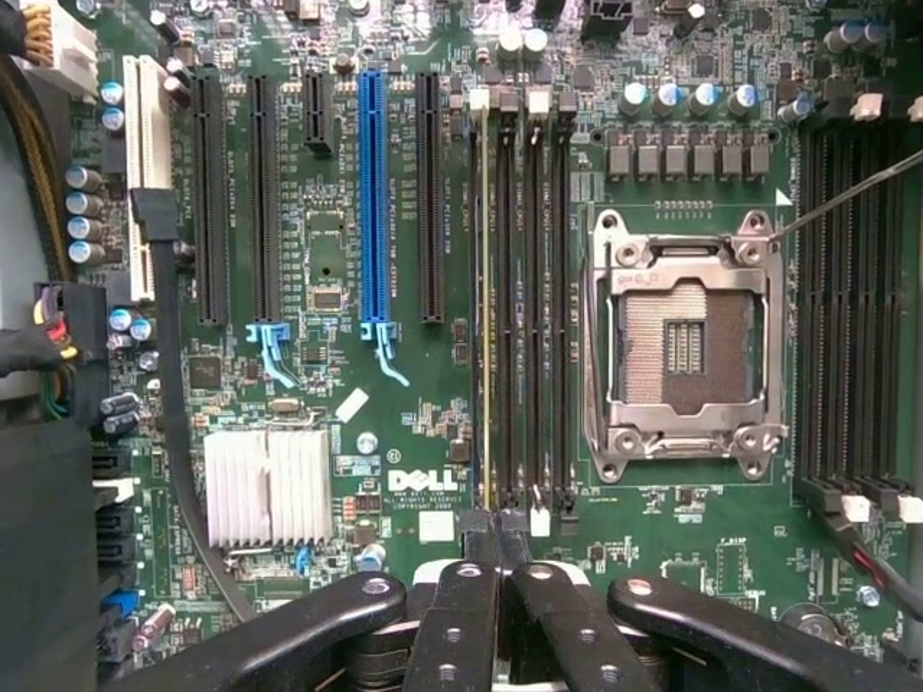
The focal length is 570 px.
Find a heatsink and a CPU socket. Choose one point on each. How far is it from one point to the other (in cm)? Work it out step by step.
Heatsink: at (267, 488), depth: about 21.2 cm
CPU socket: at (690, 348), depth: about 21.5 cm
Offset in the image plane: about 16.8 cm
Depth offset = 21.5 - 21.2 = 0.3 cm
Total distance = sqrt(offset in the image plane^2 + depth offset^2) = sqrt(16.8^2 + 0.3^2) = 16.8 cm
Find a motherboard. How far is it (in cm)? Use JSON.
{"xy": [361, 189], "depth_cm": 20.8}
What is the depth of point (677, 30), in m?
0.211
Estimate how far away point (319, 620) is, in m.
0.089
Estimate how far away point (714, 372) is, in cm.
21.5
